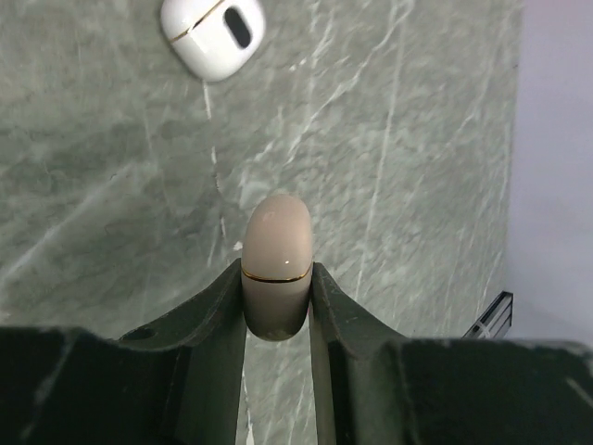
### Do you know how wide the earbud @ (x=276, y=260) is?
2.2 cm.

